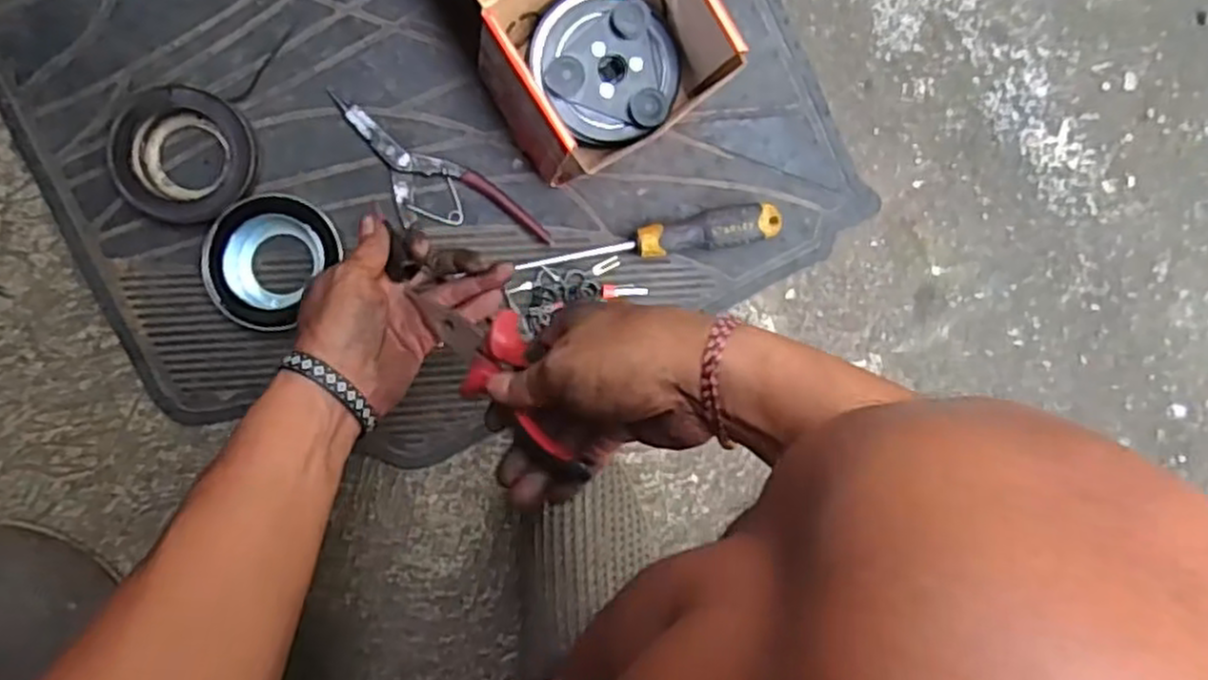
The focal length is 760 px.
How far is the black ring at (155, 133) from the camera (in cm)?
53.9
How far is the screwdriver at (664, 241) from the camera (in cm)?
58.4
